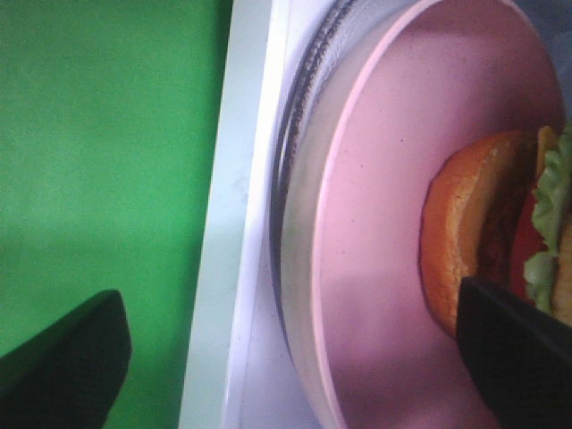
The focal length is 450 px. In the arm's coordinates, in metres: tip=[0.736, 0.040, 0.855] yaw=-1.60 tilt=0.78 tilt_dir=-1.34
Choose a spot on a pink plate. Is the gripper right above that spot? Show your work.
Pink plate: pixel (451, 71)
Going straight down, the gripper lands at: (148, 270)
Offset right in the image ≈ 0.120 m
Offset up in the image ≈ 0.079 m
Image right, in the arm's axes = (cos(yaw), sin(yaw)) = (cos(-1.60), sin(-1.60)) = (-0.029, -1.000)
Image up, in the arm's axes = (-sin(yaw), cos(yaw)) = (1.000, -0.029)
Move = offset right × image right + offset up × image up = 0.120 × (-0.029, -1.000) + 0.079 × (1.000, -0.029) = (0.076, -0.122) m
Target = tip + move = (0.736, 0.040) + (0.076, -0.122) = (0.812, -0.082) m
Distance to move = √(0.076² + (-0.122)²) = 0.144 m
Lined up (within 0.02 m)? 0.144 ≥ 0.02, so no
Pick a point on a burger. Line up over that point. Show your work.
Burger: pixel (497, 216)
Going straight down, the gripper lands at: (148, 270)
Offset right in the image ≈ 0.122 m
Offset up in the image ≈ 0.017 m
Image right, in the arm's axes = (cos(yaw), sin(yaw)) = (cos(-1.60), sin(-1.60)) = (-0.029, -1.000)
Image up, in the arm's axes = (-sin(yaw), cos(yaw)) = (1.000, -0.029)
Move = offset right × image right + offset up × image up = 0.122 × (-0.029, -1.000) + 0.017 × (1.000, -0.029) = (0.013, -0.122) m
Target = tip + move = (0.736, 0.040) + (0.013, -0.122) = (0.749, -0.082) m
Distance to move = √(0.013² + (-0.122)²) = 0.123 m
Lined up already (within 0.02 m)? 0.123 ≥ 0.02, so no
